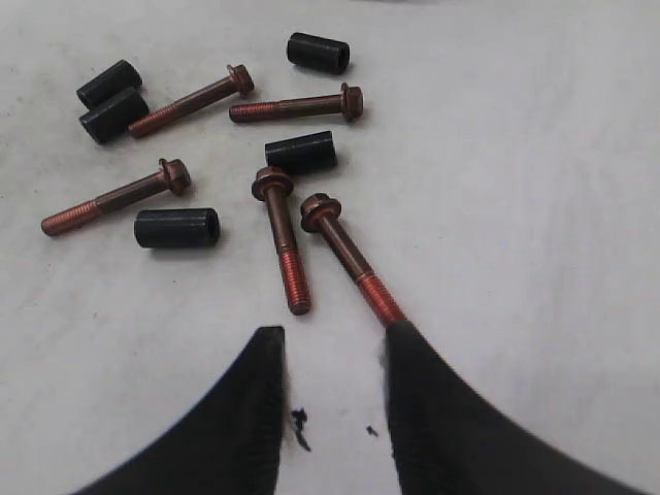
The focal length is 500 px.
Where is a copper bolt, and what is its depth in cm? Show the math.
Location: (239, 81)
Edges: (143, 117), (249, 76)
Apparent size = sqrt((249 - 143)^2 + (117 - 76)^2) = 114 px
True size: about 6.2 cm
Distance from the camera = focal length * true size / apparent size = 500 * 6.2 / 114 = 27.2 cm
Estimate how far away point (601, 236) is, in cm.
20.8
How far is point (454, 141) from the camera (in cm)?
24.9
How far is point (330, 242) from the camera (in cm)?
21.6
